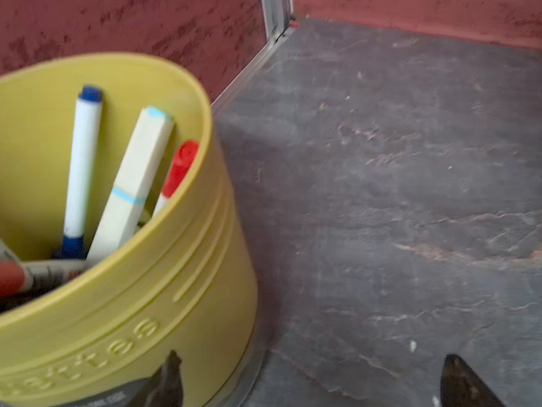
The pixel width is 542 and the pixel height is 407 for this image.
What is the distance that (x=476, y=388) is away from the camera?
0.255 feet

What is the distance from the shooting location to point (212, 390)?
17.9cm

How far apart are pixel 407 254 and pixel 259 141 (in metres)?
0.170

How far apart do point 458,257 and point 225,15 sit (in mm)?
382

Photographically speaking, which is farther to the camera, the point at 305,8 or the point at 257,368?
the point at 305,8

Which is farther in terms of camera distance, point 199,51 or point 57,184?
point 199,51

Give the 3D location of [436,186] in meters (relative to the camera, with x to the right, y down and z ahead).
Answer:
(0.138, -0.014, 0.287)

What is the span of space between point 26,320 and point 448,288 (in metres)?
0.228

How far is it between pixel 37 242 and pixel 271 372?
14.0 centimetres

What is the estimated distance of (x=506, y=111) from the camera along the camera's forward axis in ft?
1.074

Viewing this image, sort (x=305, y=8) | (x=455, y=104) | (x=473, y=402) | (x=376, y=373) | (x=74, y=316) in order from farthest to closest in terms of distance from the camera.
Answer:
(x=305, y=8) → (x=455, y=104) → (x=376, y=373) → (x=74, y=316) → (x=473, y=402)

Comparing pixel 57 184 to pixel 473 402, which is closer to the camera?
pixel 473 402

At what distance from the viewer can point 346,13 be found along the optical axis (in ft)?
1.631

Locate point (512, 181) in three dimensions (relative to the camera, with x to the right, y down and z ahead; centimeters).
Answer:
(20.0, -1.7, 27.7)

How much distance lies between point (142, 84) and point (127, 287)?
0.090 m

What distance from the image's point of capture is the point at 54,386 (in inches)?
4.55

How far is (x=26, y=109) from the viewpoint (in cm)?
16.4

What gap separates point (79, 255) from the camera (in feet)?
0.623

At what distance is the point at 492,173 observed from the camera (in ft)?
0.940

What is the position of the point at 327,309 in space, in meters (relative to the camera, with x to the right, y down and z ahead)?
(0.039, 0.064, 0.242)

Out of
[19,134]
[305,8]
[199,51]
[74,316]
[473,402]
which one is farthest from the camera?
[305,8]

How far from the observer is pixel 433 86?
0.366 meters

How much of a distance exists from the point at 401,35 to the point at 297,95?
0.570ft
